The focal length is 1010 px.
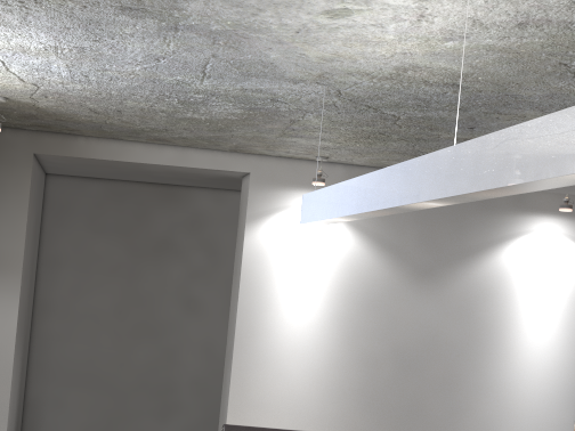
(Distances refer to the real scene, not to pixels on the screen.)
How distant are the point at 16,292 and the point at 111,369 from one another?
63.0 inches

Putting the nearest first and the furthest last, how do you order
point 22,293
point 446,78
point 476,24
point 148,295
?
point 476,24 → point 446,78 → point 22,293 → point 148,295

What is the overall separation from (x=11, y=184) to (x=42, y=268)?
146cm

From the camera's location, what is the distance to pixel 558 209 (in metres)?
6.45

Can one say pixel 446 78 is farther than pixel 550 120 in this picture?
Yes

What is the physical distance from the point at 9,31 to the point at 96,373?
4277 mm

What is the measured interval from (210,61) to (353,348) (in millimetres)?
3020

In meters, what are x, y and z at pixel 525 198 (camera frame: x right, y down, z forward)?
(1.46, -0.10, 6.41)

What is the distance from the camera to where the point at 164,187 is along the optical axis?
24.2 ft

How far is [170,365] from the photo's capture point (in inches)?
288

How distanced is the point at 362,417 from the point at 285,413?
473 millimetres

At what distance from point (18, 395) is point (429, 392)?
2659 millimetres

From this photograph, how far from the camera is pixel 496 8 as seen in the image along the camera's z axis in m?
2.64

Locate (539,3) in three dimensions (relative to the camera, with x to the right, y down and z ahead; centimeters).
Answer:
(61, -52, 258)

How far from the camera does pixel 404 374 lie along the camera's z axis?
6224 millimetres

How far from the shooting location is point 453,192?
7.22ft

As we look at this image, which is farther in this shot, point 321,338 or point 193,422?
point 193,422

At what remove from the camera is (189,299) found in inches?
290

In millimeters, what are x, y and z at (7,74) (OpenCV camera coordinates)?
(-1157, -584, 4138)

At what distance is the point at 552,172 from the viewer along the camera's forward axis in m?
1.74

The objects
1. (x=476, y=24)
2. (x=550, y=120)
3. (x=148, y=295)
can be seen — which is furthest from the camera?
(x=148, y=295)

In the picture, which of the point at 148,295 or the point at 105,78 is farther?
the point at 148,295

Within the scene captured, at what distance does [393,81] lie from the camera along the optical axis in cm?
365
